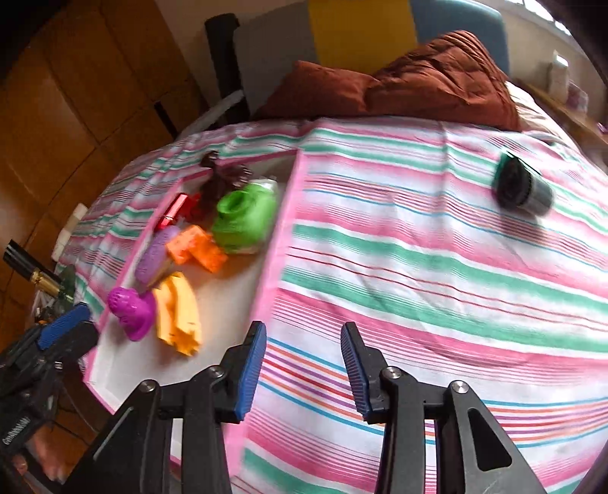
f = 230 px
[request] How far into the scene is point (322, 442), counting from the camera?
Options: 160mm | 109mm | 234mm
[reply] 109mm
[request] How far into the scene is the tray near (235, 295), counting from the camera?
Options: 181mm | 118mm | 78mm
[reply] 181mm
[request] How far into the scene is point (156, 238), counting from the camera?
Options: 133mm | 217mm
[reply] 217mm
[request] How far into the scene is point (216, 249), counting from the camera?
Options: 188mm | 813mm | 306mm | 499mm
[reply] 188mm
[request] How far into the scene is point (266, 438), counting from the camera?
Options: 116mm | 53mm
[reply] 116mm
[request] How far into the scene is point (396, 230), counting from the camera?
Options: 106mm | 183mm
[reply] 183mm
